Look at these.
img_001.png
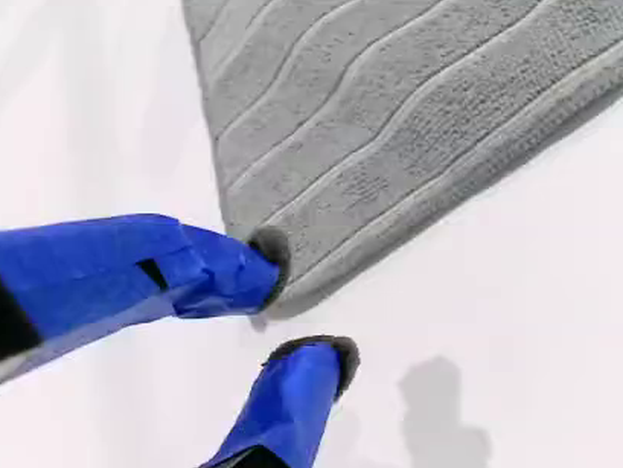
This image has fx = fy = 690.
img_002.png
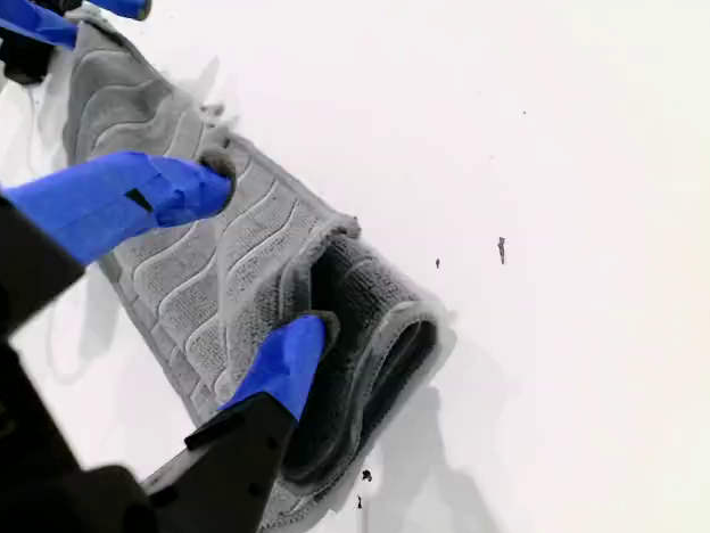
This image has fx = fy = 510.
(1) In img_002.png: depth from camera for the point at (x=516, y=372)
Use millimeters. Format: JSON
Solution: {"value_mm": 156}
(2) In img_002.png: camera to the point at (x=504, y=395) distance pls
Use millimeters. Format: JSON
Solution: {"value_mm": 157}
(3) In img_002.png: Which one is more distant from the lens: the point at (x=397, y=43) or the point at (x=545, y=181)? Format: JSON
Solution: {"value": "point at (x=397, y=43)"}
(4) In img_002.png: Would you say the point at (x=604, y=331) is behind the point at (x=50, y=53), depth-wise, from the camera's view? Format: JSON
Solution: {"value": false}
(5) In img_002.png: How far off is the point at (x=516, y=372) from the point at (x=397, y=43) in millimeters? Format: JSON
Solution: {"value_mm": 137}
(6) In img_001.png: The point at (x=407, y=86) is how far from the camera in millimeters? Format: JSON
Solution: {"value_mm": 193}
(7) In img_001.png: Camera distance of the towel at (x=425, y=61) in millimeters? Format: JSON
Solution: {"value_mm": 190}
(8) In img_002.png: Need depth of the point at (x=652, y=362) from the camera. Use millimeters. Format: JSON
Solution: {"value_mm": 137}
